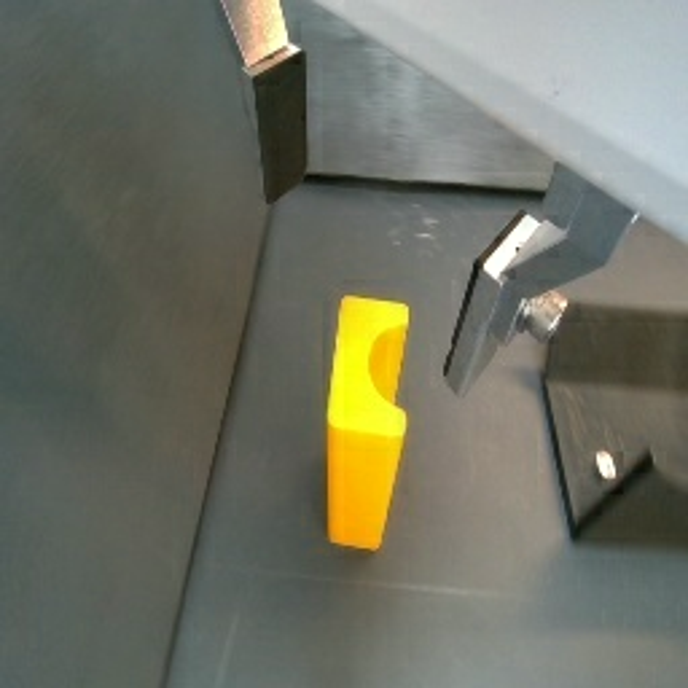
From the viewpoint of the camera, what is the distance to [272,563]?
0.750 ft

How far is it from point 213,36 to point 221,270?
16.8 centimetres

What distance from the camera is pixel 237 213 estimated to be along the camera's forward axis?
318mm

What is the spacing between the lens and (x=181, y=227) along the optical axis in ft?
0.893

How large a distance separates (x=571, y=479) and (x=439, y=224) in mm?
182

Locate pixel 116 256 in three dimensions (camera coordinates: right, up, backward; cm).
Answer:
(-12.1, 3.7, -23.1)

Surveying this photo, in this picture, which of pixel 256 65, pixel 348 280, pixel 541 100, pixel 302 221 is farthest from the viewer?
pixel 302 221

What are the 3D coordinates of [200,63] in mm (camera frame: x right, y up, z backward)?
(-106, 167, -327)

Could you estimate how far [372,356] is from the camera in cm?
17.5

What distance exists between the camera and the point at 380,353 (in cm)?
18.1

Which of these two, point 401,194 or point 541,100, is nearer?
point 541,100

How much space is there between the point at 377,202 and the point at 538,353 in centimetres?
16.1

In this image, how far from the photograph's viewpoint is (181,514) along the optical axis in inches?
8.81

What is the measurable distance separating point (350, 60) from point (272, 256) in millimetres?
146

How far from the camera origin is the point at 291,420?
10.58 inches

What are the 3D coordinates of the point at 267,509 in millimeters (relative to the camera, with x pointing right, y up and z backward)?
(-39, -70, -242)

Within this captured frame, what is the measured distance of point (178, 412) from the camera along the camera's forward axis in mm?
237

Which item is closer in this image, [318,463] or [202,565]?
[202,565]

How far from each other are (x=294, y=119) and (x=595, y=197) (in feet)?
0.291

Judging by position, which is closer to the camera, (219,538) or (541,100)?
(541,100)

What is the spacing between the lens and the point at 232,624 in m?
0.214

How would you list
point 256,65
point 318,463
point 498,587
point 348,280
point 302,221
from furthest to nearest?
point 302,221, point 348,280, point 318,463, point 498,587, point 256,65

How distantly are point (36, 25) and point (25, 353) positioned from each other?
14.2cm
